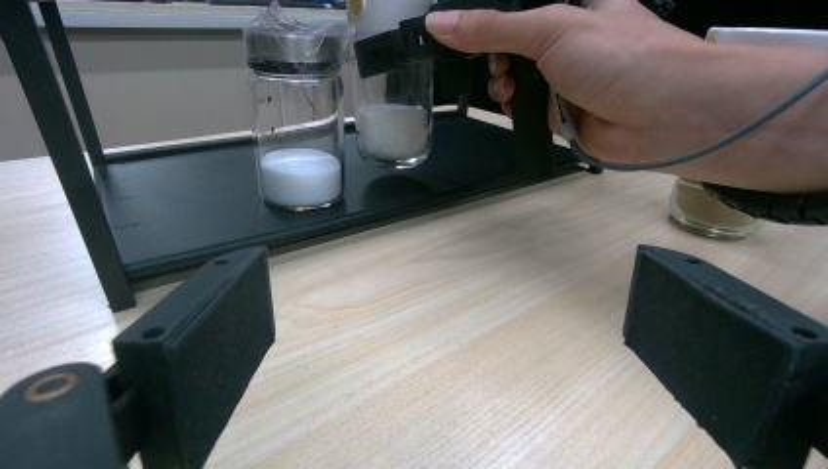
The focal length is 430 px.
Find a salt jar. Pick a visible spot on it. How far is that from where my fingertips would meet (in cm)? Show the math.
Where the fingertips would meet: at (449, 263), depth ≈ 11.4 cm
Salt jar: at (293, 51), depth ≈ 23.4 cm
Forward = object depth - fingertip depth = 23.4 - 11.4 = 12.0 cm
Right of the fingertips ≈ -7.6 cm
Down from the fingertips ≈ -10.9 cm
Straight-line distance = √(forward² + right² + down²) = √(12.0² + (-7.6)² + (-10.9)²) = 17.9 cm
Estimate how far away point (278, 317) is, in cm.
20.0
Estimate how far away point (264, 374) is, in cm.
16.9
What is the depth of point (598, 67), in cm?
18.3
